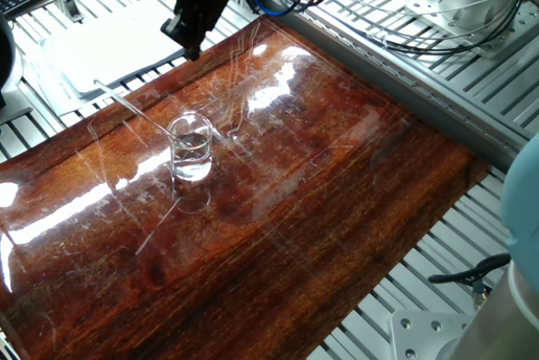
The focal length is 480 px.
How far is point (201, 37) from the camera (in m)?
0.734
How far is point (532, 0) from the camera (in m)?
0.364
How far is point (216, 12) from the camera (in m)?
0.724
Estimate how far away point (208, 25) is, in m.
0.719
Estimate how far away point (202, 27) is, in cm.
71.4
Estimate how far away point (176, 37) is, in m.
0.676
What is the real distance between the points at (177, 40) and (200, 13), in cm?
4.9
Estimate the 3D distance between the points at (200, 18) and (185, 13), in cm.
3.0
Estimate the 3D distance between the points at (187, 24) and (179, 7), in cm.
3.1
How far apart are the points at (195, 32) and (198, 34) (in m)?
0.023
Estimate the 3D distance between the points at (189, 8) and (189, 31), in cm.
5.0
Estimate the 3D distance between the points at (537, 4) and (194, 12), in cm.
41.9
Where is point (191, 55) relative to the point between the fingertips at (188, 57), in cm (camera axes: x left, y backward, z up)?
-0.6, 1.7, -0.3
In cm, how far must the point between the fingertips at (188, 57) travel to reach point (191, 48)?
3.1
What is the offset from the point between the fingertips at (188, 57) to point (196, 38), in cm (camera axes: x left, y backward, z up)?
-1.4, 3.8, 2.0
